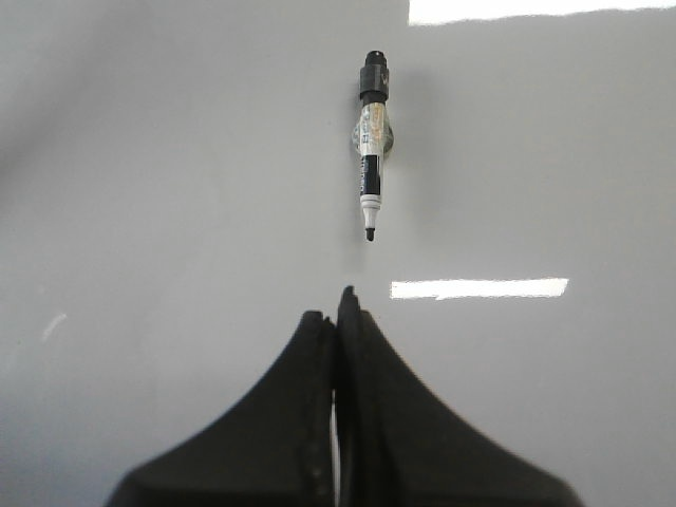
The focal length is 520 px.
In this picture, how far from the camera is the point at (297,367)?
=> 95 mm.
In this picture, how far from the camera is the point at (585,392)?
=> 339 mm.
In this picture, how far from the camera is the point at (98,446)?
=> 348 mm.
